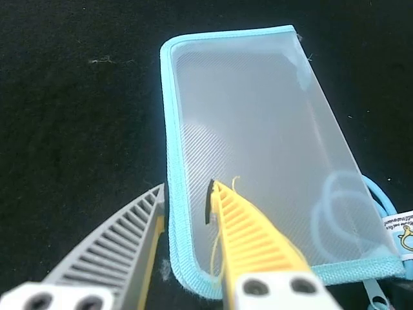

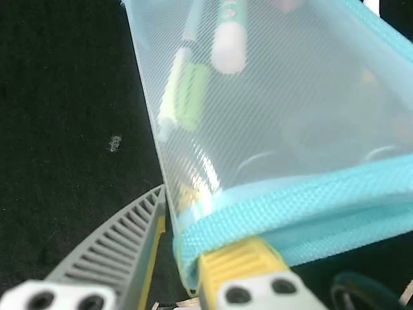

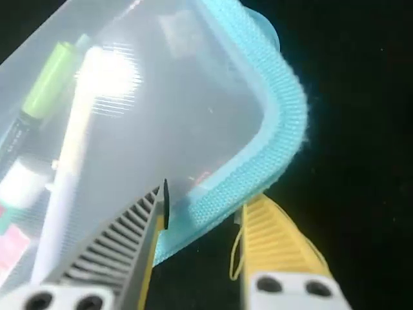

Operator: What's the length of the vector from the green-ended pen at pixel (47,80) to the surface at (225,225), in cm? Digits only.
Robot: 14.6
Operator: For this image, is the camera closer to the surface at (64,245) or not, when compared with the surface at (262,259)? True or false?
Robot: False
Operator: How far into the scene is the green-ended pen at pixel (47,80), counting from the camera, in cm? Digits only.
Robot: 19.0
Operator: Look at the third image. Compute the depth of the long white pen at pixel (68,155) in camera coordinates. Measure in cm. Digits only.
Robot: 18.0
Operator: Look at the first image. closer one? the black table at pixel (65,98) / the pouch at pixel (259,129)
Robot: pouch
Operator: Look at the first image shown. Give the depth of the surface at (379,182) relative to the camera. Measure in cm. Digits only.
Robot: 22.1
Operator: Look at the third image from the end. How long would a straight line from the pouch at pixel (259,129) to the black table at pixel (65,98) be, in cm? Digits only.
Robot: 16.5
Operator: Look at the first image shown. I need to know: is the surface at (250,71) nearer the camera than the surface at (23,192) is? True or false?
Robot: False
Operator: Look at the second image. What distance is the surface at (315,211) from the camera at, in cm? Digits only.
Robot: 9.3
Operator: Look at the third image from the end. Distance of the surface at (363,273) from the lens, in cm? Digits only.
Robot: 14.7
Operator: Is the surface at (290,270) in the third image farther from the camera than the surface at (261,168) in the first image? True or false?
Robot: False
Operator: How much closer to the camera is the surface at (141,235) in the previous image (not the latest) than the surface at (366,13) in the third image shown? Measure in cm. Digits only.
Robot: 10.1
